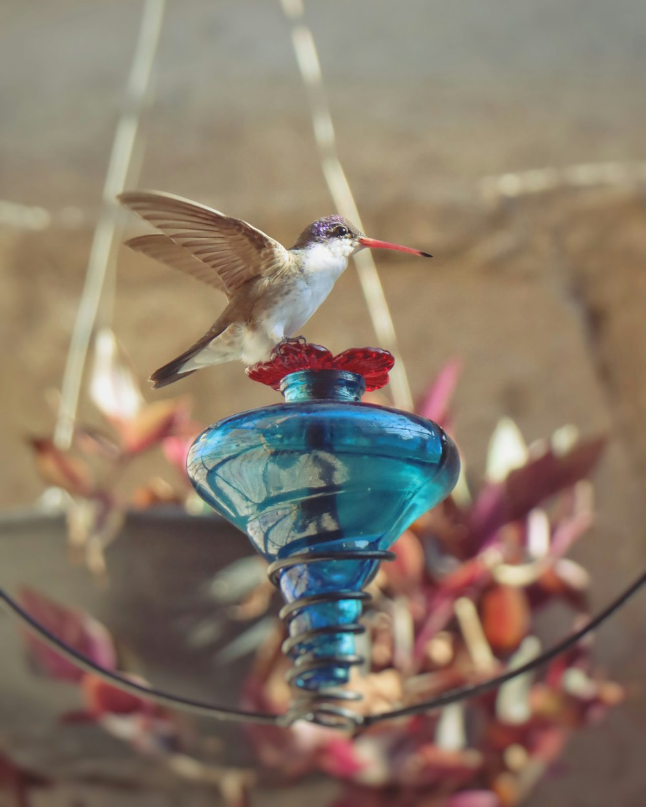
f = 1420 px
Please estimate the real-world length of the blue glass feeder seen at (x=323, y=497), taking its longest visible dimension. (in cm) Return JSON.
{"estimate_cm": 11.7}
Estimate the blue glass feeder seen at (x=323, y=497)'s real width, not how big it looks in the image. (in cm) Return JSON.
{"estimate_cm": 7.8}
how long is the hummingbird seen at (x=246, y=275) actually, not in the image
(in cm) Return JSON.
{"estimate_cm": 10.1}
